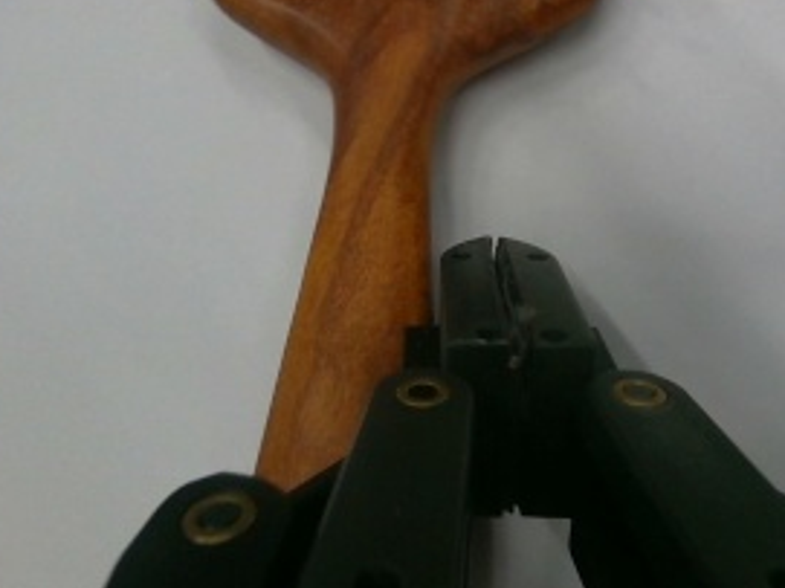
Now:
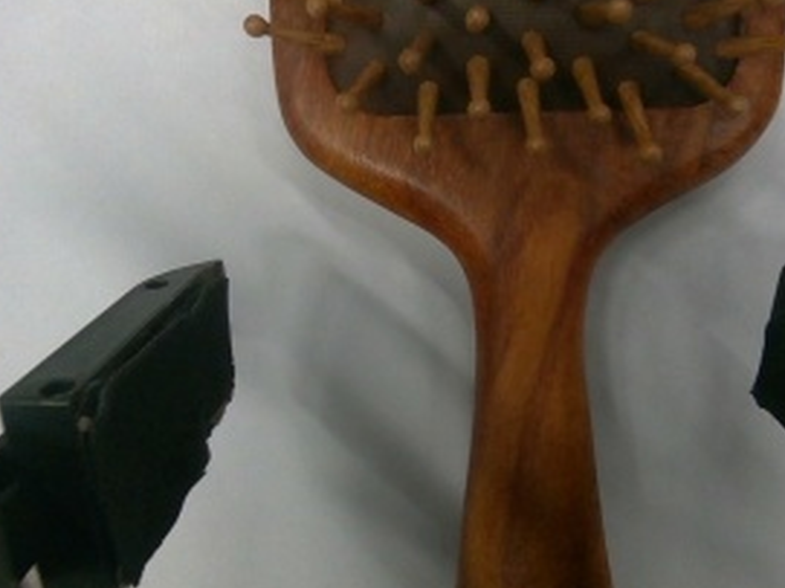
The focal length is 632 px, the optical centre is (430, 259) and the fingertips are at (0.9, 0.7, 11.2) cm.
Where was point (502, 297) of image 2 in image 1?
[353, 97]
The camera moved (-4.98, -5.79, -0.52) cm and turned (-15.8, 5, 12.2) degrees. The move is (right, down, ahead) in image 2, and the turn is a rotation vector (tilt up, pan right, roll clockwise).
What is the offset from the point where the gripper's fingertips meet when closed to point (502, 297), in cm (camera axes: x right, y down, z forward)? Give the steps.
In image 1: (353, 97)
Lens distortion: small
Corrected for the turn = (353, 97) rotated by (15.8, -5, -12.2) degrees = (226, -82)
Disparity in y = -82 - 297 = -379 px
Pixels from centre = -82 - 259 = -341 px
Depth = (focal length * move down - pixels from centre * move ahead) / disparity = (632 * (-5.79) - (-341) * (-0.52)) / (-379) = (-3659.28 - 177.32) / (-379) = -3836.6 / (-379) = 10.1 cm
Right of the camera = (x - centre x) * depth / focal length = (502 - 430) * 10.1 / 632 = 1.2 cm
Down from the camera = (y - centre y) * depth / focal length = (297 - 259) * 10.1 / 632 = 0.6 cm
Offset = (right, down, depth) - fingertips = (1.2, 0.6, 10.1) - (0.9, 0.7, 11.2) = (0.3, -0.1, -1.1) cm
Is that point where the fingertips would close? yes
